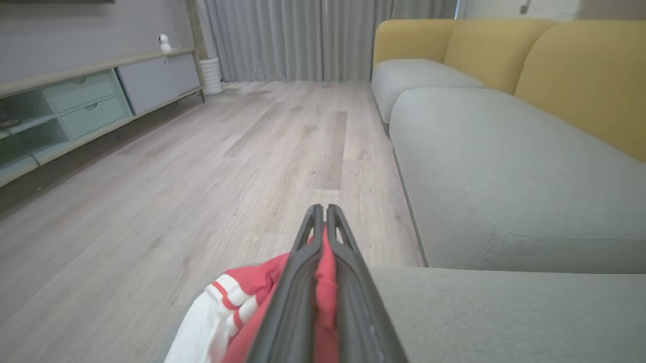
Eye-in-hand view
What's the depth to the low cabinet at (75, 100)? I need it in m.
1.274 meters.
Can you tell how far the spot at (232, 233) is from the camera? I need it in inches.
It's about 36.6 inches away.
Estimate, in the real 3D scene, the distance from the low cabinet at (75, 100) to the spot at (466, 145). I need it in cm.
188.9 centimeters
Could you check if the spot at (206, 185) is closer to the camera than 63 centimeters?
No.
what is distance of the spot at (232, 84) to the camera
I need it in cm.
About 320.0 centimeters.
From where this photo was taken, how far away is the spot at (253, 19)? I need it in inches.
Approximately 116.6 inches.
